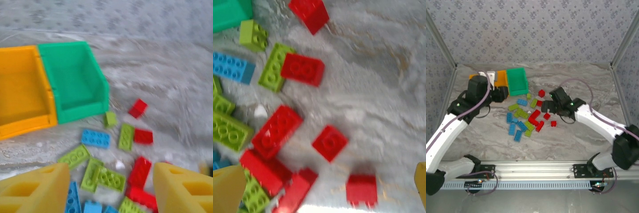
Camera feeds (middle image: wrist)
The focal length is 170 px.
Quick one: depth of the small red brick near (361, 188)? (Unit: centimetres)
17.5 centimetres.
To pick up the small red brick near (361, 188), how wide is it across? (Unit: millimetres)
31 millimetres.
